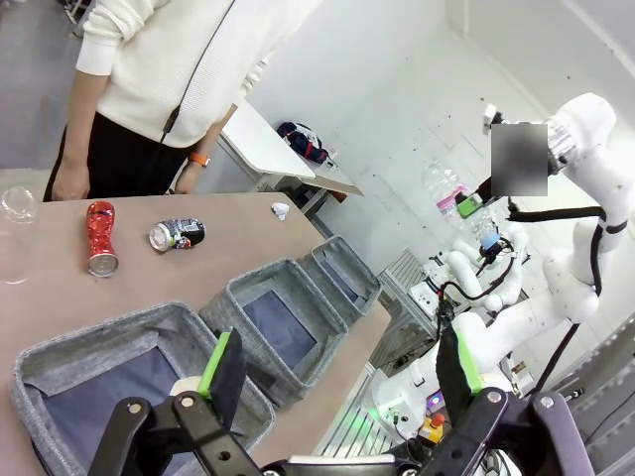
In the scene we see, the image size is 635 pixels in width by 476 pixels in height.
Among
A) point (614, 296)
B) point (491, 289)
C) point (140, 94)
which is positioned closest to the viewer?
point (140, 94)

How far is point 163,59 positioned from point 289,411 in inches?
27.33

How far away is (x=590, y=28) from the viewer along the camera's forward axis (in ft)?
4.939

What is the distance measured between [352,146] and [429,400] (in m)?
3.241

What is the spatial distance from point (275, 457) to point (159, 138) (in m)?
0.670

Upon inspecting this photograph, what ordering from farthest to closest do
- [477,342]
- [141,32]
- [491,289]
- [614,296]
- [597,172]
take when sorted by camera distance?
[614,296] → [491,289] → [477,342] → [141,32] → [597,172]

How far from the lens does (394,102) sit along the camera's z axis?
364.1 cm

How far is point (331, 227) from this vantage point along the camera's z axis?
4.053m

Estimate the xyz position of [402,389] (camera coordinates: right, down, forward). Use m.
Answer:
(0.235, 0.425, 0.980)

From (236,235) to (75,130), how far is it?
0.456 metres

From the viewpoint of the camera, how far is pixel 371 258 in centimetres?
392.6

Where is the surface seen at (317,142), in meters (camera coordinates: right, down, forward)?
(-0.032, -0.816, 2.806)

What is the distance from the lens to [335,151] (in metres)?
3.932

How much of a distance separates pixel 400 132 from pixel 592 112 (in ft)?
11.093

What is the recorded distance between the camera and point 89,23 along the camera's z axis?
453 millimetres

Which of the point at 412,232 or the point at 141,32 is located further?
the point at 412,232

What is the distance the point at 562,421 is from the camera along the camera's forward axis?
0.249 ft

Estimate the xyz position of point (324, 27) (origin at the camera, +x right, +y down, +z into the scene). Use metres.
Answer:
(0.020, -1.509, 2.191)

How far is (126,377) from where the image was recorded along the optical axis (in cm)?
40.3

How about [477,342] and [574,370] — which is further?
[574,370]

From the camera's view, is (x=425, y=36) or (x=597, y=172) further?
(x=425, y=36)

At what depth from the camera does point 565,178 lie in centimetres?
303.9

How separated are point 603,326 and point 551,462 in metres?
4.157
